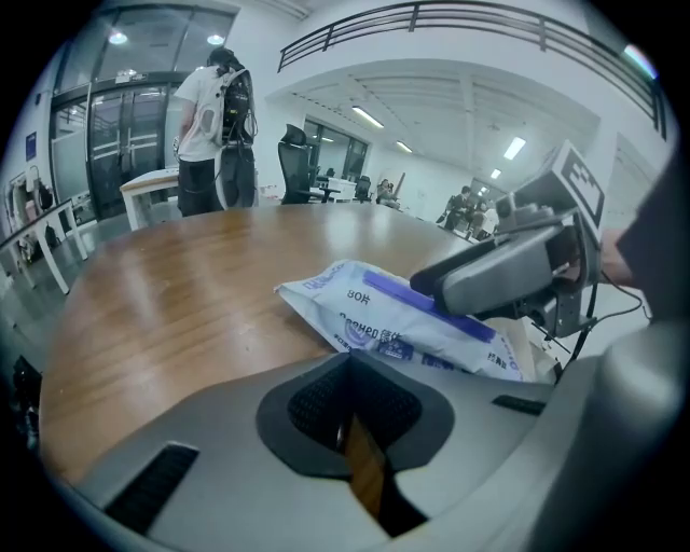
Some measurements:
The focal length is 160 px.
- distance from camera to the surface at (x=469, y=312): 0.075 meters
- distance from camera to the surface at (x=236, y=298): 0.133 meters
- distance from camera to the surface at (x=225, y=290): 0.135 meters
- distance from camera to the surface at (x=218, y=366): 0.082 meters
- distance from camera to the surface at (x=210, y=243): 0.194 meters
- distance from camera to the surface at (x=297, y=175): 1.323 meters
